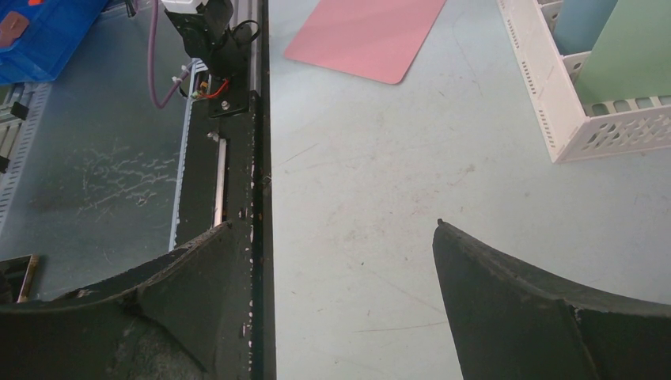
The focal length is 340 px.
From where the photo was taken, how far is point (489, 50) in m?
0.493

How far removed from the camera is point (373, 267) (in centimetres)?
40.8

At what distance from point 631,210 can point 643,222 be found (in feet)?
0.052

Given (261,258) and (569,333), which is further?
(261,258)

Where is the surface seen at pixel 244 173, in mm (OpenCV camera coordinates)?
(-138, -24, 504)

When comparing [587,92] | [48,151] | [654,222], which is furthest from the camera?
[48,151]

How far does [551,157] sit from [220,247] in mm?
415

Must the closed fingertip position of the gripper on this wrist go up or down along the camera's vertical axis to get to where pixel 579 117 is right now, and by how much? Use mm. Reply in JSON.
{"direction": "up", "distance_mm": 89}

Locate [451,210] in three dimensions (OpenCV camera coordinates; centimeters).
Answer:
(13.7, 2.4, 41.3)

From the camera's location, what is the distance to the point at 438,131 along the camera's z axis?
1.508ft

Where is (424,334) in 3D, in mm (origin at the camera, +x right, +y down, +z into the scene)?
(93, 156, 367)

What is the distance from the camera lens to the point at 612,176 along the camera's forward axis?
0.385 meters

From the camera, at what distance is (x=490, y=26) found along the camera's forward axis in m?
0.509

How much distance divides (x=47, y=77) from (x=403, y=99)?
72.4 centimetres

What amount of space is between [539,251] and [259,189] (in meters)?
0.363

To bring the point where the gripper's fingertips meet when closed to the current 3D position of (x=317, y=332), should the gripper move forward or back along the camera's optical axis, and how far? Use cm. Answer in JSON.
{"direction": "forward", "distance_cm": 24.4}

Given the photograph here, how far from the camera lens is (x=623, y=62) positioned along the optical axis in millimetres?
365

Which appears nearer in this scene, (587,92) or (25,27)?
(587,92)

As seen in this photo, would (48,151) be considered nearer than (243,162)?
No

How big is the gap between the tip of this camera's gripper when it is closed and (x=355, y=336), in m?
0.276

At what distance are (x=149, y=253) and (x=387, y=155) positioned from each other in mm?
363

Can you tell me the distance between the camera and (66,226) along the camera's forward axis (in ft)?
1.783

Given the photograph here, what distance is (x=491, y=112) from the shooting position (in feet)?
1.485

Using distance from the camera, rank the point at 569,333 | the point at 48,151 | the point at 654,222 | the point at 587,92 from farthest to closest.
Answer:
the point at 48,151, the point at 587,92, the point at 654,222, the point at 569,333

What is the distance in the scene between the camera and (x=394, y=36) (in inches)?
21.39

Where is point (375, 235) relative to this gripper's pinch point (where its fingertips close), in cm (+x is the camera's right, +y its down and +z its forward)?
(4.7, 3.9, 27.3)

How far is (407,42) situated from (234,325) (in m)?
0.476
